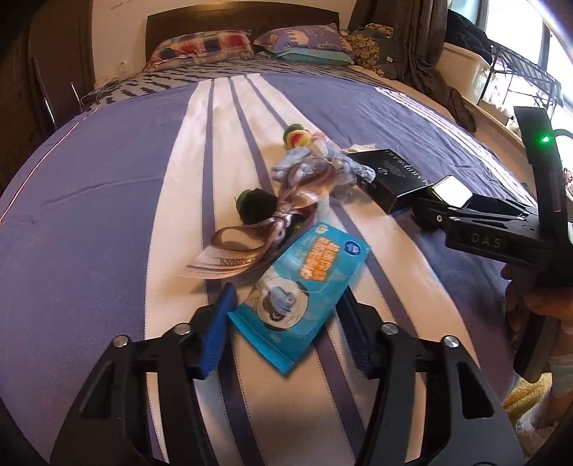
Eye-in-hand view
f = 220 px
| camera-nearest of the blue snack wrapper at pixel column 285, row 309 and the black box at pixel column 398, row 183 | the blue snack wrapper |
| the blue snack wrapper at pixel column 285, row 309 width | 1.5in |
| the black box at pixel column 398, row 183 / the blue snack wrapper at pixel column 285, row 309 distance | 6.1in |
